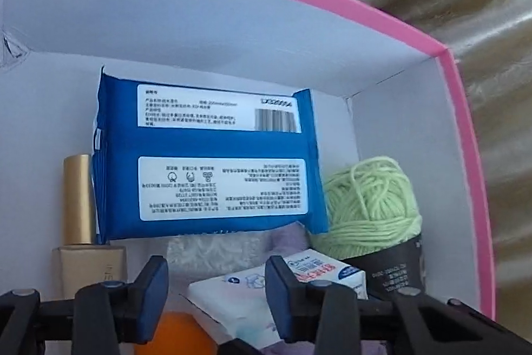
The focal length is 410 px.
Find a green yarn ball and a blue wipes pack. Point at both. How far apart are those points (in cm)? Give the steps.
Green yarn ball: pixel (370, 200), depth ~ 22.4 cm
Blue wipes pack: pixel (181, 159), depth ~ 19.7 cm
Difference in the image plane ~ 11.0 cm
Depth difference = 22.4 - 19.7 = 2.7 cm
Distance = sqrt(difference in the image plane**2 + depth difference**2) = sqrt(11.0**2 + 2.7**2) = 11.3 cm
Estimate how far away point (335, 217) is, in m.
0.235
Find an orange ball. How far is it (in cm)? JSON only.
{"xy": [181, 349], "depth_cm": 18.2}
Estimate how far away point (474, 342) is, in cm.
6.3
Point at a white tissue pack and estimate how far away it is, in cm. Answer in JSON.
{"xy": [232, 308], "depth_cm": 15.6}
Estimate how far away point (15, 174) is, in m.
0.199
